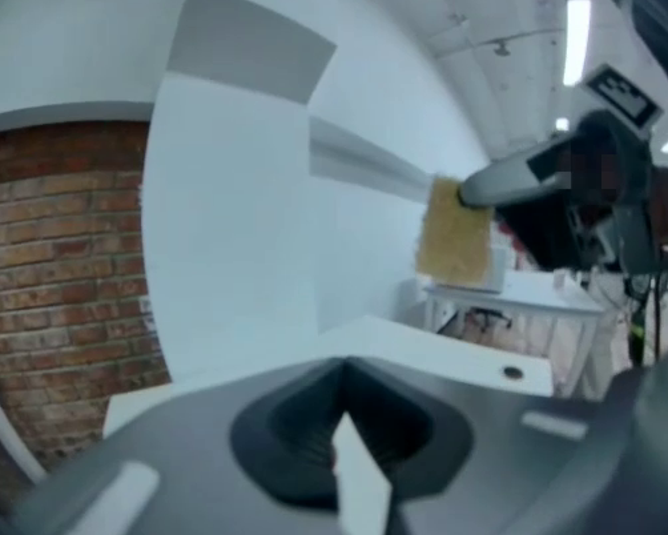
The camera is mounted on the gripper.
**Question:** Range to the spot at pixel 455,157? I need it in cm.
**Answer:** 150.7 cm

**Question:** What's the camera's distance to the spot at pixel 393,198? I need it in cm.
**Answer:** 112.3 cm

**Question:** From the camera's viewpoint, is the spot at pixel 471,293 closer in than the spot at pixel 475,379? (Y/N)
**Answer:** N

**Question:** Of the spot at pixel 421,103 and the spot at pixel 471,225, which is a longer way from the camera?
**Answer:** The spot at pixel 421,103

